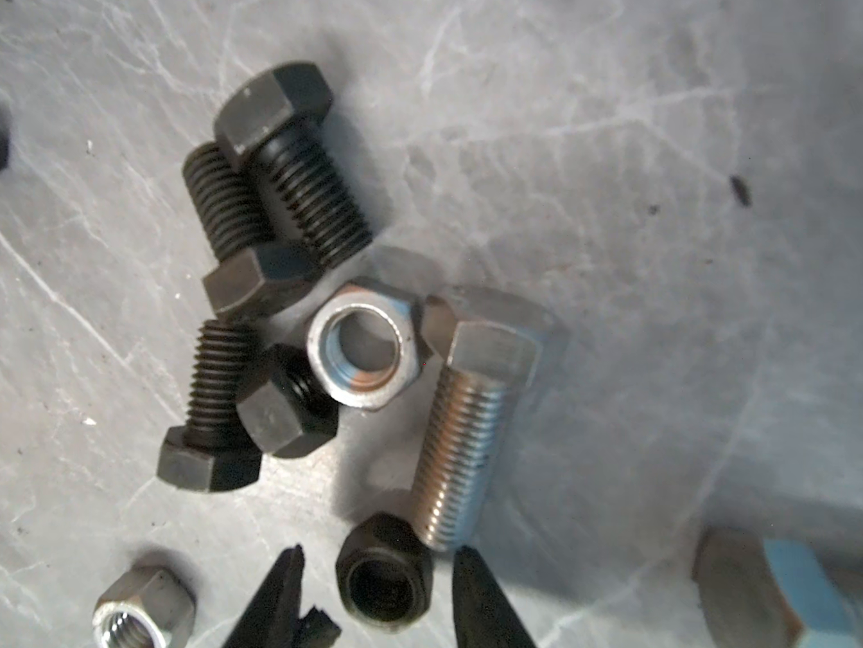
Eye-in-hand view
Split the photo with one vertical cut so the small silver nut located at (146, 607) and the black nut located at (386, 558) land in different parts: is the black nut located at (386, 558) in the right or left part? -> right
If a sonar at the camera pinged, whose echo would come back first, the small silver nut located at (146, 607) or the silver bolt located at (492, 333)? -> the silver bolt
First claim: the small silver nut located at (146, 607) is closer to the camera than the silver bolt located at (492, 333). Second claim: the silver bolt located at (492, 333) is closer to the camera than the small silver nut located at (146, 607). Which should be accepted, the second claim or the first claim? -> the second claim
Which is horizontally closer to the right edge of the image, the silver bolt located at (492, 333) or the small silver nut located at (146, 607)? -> the silver bolt
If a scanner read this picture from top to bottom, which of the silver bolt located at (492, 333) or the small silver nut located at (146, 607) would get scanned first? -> the silver bolt
